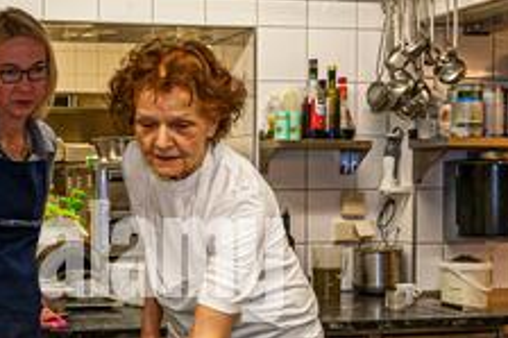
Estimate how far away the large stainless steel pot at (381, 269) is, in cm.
403.9
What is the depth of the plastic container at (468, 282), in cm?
381.2
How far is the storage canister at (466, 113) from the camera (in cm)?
389.6
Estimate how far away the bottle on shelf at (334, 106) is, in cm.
391.8
